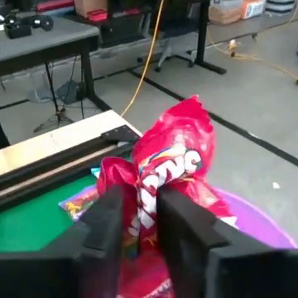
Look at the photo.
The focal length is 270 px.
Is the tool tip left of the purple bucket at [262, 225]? yes
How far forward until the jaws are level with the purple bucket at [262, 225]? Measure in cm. 9.4 cm
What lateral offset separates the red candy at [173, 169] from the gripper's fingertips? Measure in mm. right 10 mm
